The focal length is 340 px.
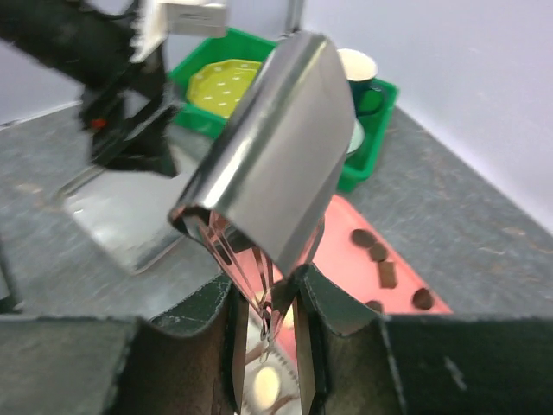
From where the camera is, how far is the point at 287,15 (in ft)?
2.691

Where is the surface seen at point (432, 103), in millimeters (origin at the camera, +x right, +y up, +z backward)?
(306, 203, -651)

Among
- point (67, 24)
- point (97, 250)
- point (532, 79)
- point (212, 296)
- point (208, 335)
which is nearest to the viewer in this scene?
point (208, 335)

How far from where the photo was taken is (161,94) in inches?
9.86

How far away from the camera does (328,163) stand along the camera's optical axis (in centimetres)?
10.4

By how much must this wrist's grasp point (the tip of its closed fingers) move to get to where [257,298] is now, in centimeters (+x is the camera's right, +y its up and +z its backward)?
(-0.3, -0.6, 4.9)

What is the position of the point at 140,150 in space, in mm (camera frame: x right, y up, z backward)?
(-115, 49, -287)

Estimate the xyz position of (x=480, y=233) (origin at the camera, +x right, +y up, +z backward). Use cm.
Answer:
(32.9, -4.1, -53.5)

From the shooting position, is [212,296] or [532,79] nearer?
[212,296]

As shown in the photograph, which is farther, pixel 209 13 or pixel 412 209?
pixel 412 209

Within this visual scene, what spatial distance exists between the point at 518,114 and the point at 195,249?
55.1cm

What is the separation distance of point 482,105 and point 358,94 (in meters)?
0.225

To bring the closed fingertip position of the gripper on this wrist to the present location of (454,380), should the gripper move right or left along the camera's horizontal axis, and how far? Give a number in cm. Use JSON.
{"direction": "right", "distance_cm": 1.8}

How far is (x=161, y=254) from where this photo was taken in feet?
1.486

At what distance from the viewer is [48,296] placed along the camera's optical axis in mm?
408

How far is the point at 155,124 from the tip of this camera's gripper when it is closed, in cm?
16.4

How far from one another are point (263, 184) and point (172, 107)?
0.189 meters

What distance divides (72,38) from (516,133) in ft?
2.077

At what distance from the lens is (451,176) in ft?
1.955

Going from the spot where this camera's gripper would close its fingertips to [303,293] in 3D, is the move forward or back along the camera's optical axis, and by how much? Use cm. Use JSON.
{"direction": "back", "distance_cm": 4.6}

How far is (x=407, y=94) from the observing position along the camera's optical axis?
687 millimetres

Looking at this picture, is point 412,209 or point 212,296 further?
point 412,209

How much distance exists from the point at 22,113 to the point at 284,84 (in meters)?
0.718

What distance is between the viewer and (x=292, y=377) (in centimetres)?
36.3

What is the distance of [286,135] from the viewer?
0.291 feet

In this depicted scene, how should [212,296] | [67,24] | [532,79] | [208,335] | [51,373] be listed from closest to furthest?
[51,373] → [208,335] → [212,296] → [67,24] → [532,79]

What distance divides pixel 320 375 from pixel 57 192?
524mm
